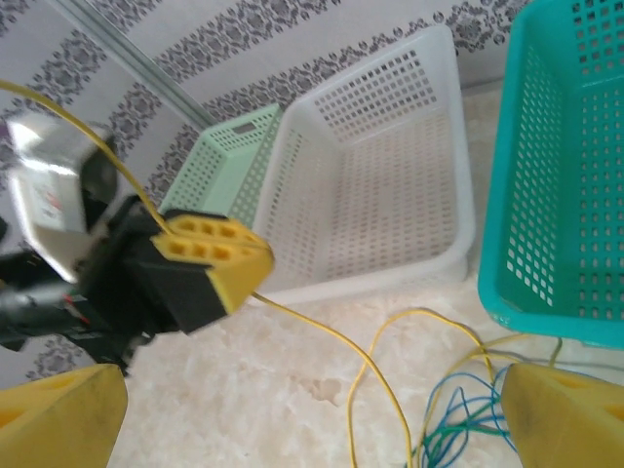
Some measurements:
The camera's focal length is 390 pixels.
**Is the teal basket at (551, 275) situated farther than 150 millimetres from the tips of the gripper's fingers, straight-line? (yes/no)**
Yes

**To get the white basket at (367, 210) over to the teal basket at (551, 275), would it have to go right or left in the image?**
right

**depth check: moving the white basket at (367, 210) to the teal basket at (551, 275), does it go closer to the camera or farther from it?**
closer

